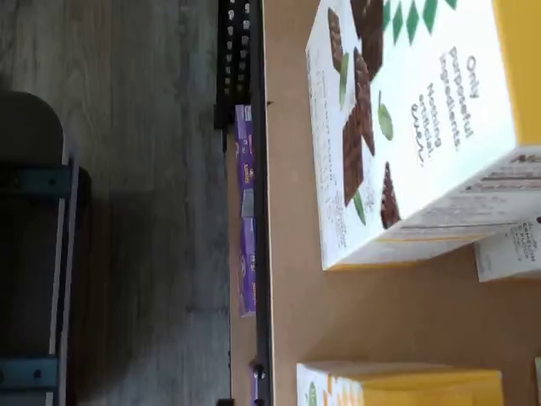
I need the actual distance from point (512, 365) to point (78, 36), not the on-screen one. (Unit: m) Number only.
1.086
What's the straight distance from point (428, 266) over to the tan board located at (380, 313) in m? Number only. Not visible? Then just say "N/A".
0.041
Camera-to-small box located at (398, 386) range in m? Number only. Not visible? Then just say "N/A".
0.152
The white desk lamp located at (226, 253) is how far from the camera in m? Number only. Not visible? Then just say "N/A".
N/A
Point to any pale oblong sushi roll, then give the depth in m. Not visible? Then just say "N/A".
N/A
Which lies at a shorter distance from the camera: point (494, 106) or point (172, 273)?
point (494, 106)
